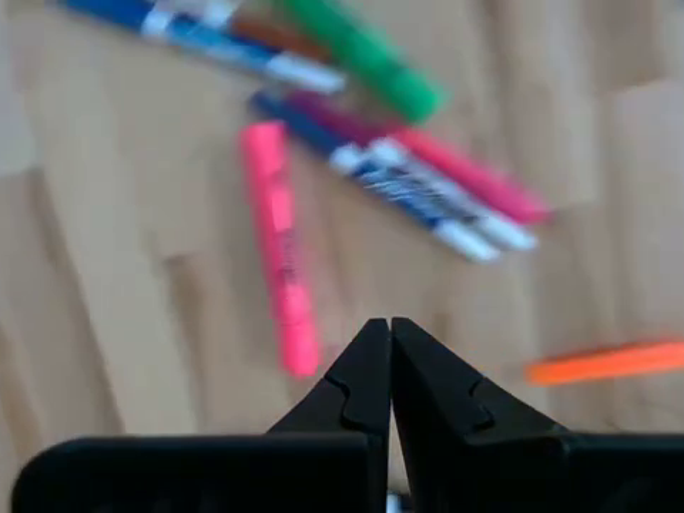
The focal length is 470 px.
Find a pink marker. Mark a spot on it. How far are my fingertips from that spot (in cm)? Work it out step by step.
Where the fingertips would meet: at (392, 337), depth ≈ 10.9 cm
Pink marker: at (280, 244), depth ≈ 20.9 cm
Forward = object depth − fingertip depth = 20.9 − 10.9 = 10.0 cm
Right of the fingertips ≈ -4.1 cm
Down from the fingertips ≈ -2.5 cm
Distance = √(forward² + right² + down²) = √(10.0² + (-4.1)² + (-2.5)²) = 11.1 cm
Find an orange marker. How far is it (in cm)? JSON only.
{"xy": [616, 362], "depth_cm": 23.0}
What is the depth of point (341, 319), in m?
0.230
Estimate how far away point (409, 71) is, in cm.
20.3
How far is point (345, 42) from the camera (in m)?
0.203
